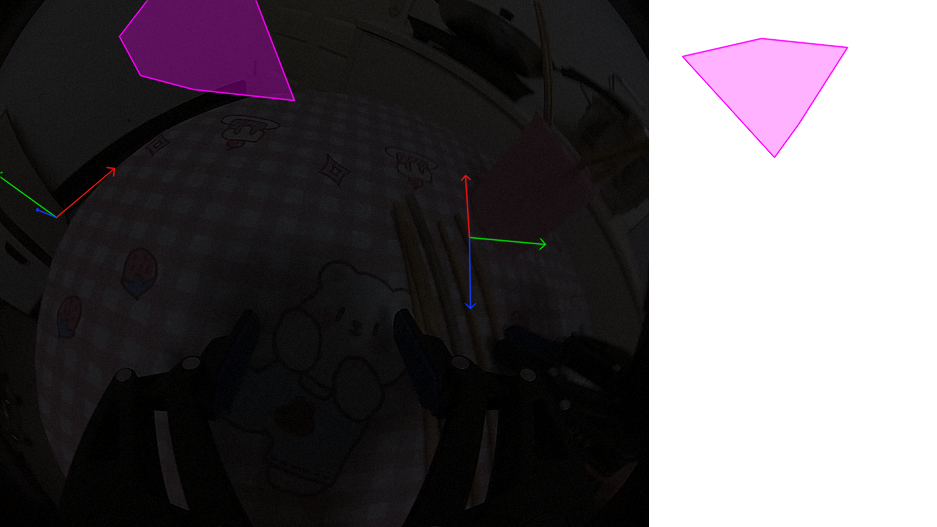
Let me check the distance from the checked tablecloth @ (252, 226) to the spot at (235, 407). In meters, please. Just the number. 0.103
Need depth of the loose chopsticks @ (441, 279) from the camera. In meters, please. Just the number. 0.155
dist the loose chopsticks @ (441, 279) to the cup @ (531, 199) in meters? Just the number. 0.099
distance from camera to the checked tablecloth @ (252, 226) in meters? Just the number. 0.148
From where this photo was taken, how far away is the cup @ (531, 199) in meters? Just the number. 0.140
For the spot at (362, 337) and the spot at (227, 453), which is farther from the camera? spot at (362, 337)
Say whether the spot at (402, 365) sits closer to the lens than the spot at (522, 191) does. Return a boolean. True
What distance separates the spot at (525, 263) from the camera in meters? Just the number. 0.190
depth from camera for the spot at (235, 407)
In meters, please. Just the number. 0.099
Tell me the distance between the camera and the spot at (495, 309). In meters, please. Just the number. 0.155
